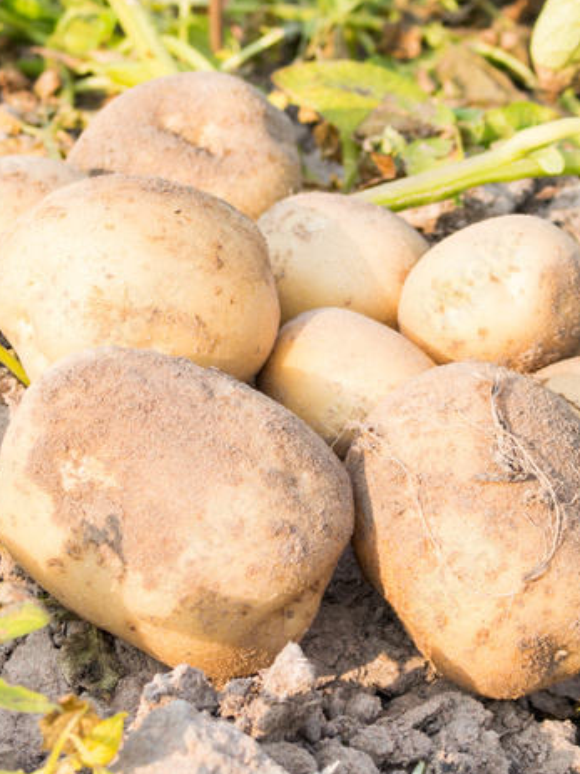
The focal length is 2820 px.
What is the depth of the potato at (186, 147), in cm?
84.2
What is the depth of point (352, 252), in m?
0.811
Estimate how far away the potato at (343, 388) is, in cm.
78.2
